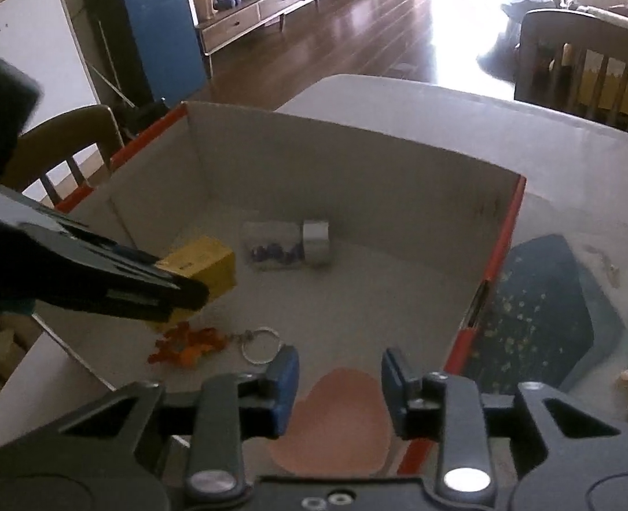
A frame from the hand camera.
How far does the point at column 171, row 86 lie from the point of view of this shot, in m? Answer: 2.129 m
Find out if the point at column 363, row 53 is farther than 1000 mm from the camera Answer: Yes
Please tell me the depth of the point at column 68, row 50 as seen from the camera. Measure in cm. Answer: 151.6 cm
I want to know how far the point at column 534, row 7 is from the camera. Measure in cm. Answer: 185.3 cm
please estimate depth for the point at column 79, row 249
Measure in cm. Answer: 17.2 cm
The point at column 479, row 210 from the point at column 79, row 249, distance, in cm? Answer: 23.1 cm
